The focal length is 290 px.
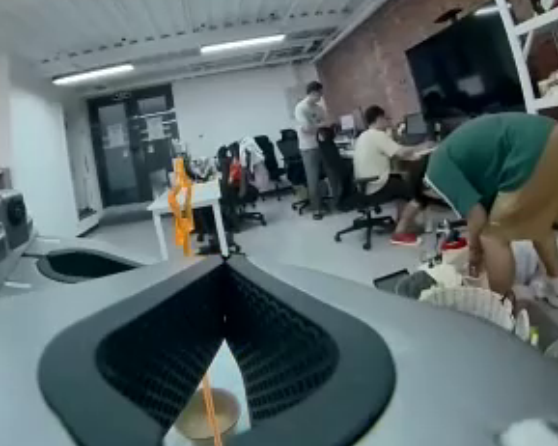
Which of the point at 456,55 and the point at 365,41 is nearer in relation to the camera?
the point at 456,55

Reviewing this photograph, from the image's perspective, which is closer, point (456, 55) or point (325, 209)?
point (456, 55)

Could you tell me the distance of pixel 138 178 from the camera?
4409 mm

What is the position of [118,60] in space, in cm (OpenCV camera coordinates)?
(-228.3, -218.8, 328.7)

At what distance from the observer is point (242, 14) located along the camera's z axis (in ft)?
10.40

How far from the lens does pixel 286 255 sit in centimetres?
286.2

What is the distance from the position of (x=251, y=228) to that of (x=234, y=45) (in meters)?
2.44

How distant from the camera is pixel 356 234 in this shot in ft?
10.05

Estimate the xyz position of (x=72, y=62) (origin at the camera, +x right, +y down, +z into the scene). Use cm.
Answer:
(-301.1, -214.0, 312.6)

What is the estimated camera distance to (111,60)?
128.56 inches

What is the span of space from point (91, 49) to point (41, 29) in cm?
96.8

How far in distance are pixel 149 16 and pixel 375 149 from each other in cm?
296.8

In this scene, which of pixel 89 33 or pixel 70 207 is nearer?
pixel 89 33

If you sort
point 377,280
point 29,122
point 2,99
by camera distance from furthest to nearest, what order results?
point 29,122 → point 2,99 → point 377,280

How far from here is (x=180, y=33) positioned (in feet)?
10.86

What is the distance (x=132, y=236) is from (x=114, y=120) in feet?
6.22

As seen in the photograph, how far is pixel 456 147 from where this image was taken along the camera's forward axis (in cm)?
122.2

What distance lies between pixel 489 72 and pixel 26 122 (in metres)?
5.04

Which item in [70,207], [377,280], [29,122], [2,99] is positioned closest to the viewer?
[377,280]

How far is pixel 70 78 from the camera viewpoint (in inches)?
115.11

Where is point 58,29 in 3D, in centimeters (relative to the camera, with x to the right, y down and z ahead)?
(-259.4, -209.1, 229.5)

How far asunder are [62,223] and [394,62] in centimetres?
520.6

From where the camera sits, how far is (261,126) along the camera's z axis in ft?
14.89
